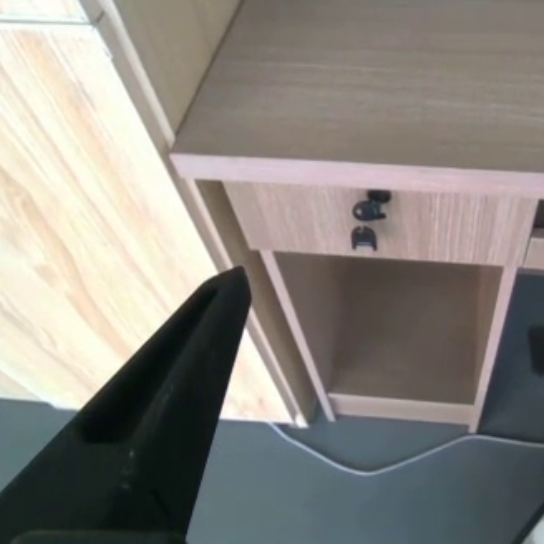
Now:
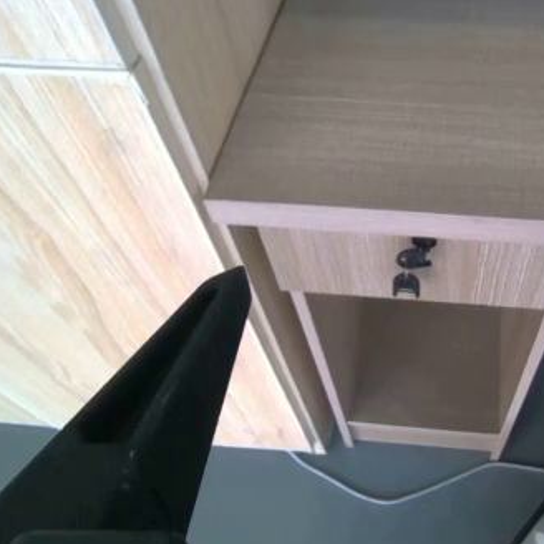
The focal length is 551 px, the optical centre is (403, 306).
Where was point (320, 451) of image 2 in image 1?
[303, 424]
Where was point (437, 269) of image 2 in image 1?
[393, 224]
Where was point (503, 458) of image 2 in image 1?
[480, 430]
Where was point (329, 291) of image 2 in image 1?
[295, 249]
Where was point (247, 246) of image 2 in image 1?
[214, 201]
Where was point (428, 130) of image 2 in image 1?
[383, 91]
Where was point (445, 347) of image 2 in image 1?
[423, 322]
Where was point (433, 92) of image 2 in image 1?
[390, 57]
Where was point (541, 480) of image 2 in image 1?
[520, 453]
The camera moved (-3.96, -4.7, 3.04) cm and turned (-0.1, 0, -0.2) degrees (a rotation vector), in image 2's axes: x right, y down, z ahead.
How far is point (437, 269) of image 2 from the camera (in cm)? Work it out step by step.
Match in image 1: (393, 224)
Lens distortion: small
With the camera's turn undone = (393, 224) rotated by (0.1, 0, 0.2) degrees = (393, 223)
Disparity in y = 223 - 269 = -46 px
Pixels from centre = 223 - 306 = -83 px
Depth = (focal length * move down - pixels from centre * move ahead) / disparity = (551 * (-4.7) - (-83) * 3.04) / (-46) = (-2589.7 - (-252.32)) / (-46) = -2337.38 / (-46) = 50.8 cm
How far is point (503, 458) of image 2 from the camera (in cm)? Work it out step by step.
Match in image 1: (480, 430)
Lens distortion: small
With the camera's turn undone = (480, 430) rotated by (0.1, 0, 0.2) degrees = (480, 429)
Disparity in y = 429 - 458 = -29 px
Pixels from centre = 429 - 306 = 123 px
Depth = (focal length * move down - pixels from centre * move ahead) / disparity = (551 * (-4.7) - 123 * 3.04) / (-29) = (-2589.7 - 373.92) / (-29) = -2963.62 / (-29) = 102.2 cm
